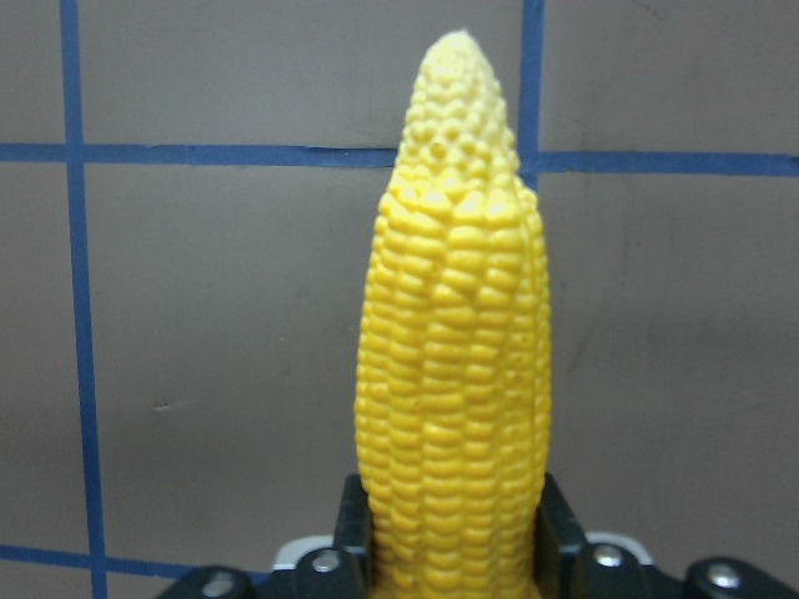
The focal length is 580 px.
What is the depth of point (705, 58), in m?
0.261
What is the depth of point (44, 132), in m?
0.303
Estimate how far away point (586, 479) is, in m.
0.296
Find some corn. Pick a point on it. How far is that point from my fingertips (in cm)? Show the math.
Where the fingertips would meet: pixel (447, 509), depth ~ 16.0 cm
Corn: pixel (453, 352), depth ~ 13.0 cm
Forward = object depth - fingertip depth = 13.0 - 16.0 = -3.0 cm
Right of the fingertips ~ -0.1 cm
Down from the fingertips ~ -4.6 cm
Total distance = sqrt(forward**2 + right**2 + down**2) = sqrt((-3.0)**2 + (-0.1)**2 + (-4.6)**2) = 5.5 cm
